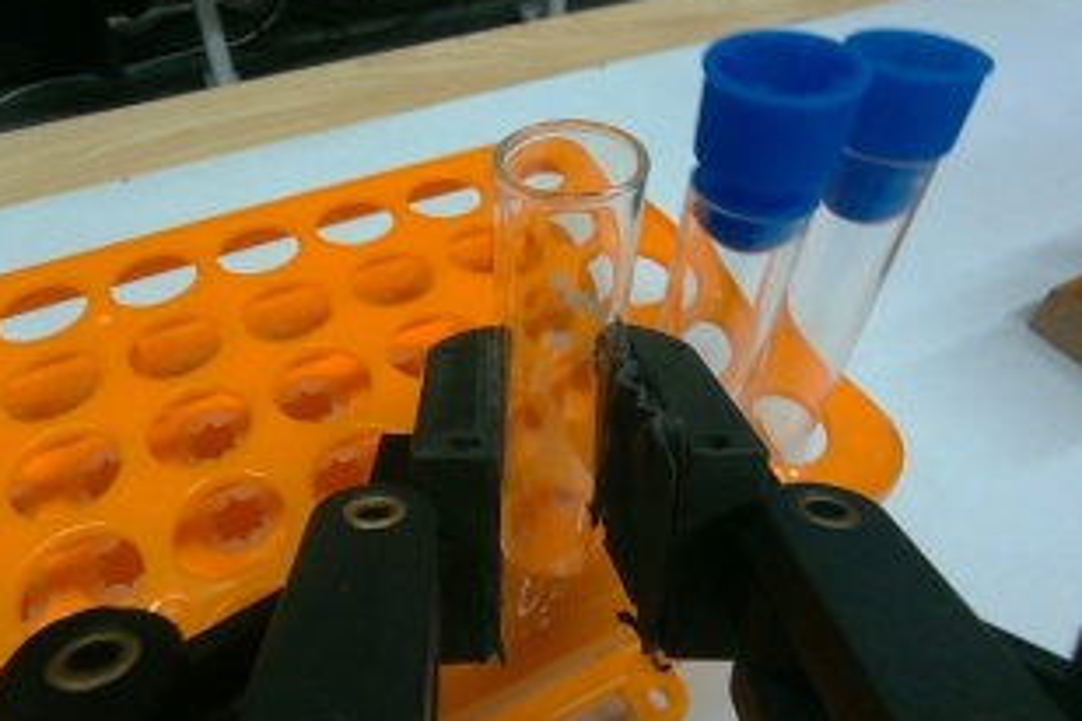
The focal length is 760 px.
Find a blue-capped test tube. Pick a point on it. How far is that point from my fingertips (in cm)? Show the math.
Where the fingertips would meet: pixel (547, 419), depth: about 11.4 cm
Blue-capped test tube: pixel (786, 78), depth: about 7.9 cm
Forward = object depth - fingertip depth = 7.9 - 11.4 = -3.5 cm
Right of the fingertips: about 2.2 cm
Down from the fingertips: about -3.8 cm
Straight-line distance = sqrt(forward^2 + right^2 + down^2) = sqrt((-3.5)^2 + 2.2^2 + (-3.8)^2) = 5.6 cm
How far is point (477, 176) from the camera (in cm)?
18.8
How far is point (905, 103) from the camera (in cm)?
8.6
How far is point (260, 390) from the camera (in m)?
0.140
